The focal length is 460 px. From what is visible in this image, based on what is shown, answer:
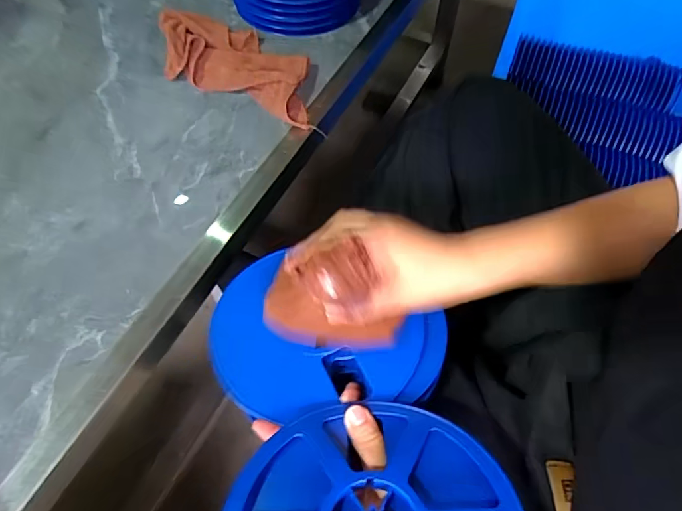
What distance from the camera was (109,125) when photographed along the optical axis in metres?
0.52

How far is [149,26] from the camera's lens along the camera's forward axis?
0.60 metres

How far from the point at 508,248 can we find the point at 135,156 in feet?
1.28

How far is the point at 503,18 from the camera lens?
4.829ft

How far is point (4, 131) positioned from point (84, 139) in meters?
0.09

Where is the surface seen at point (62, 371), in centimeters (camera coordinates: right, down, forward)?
(-22.7, 9.4, 37.9)

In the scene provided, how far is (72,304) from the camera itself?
0.41 m

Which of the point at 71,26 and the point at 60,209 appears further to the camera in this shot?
the point at 71,26

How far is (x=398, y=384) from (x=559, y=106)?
730 millimetres

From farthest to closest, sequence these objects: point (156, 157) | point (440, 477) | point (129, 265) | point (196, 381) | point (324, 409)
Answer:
1. point (196, 381)
2. point (156, 157)
3. point (129, 265)
4. point (324, 409)
5. point (440, 477)

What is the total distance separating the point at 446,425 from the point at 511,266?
0.415 feet

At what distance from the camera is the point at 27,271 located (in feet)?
1.39

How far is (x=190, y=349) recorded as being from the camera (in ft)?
2.53

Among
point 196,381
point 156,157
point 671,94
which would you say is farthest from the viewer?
point 671,94

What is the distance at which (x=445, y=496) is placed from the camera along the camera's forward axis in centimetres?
29.2

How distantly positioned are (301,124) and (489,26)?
127.1 centimetres

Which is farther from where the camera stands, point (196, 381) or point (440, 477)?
point (196, 381)

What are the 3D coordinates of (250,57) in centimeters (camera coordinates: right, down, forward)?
(-11.1, -24.3, 56.0)

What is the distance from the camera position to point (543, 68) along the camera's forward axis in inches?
34.55

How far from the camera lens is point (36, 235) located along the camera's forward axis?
44.5cm

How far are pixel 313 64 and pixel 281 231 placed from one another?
436mm

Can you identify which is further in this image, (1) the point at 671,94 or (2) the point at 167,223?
(1) the point at 671,94

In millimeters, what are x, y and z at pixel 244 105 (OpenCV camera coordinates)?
(-113, -177, 541)
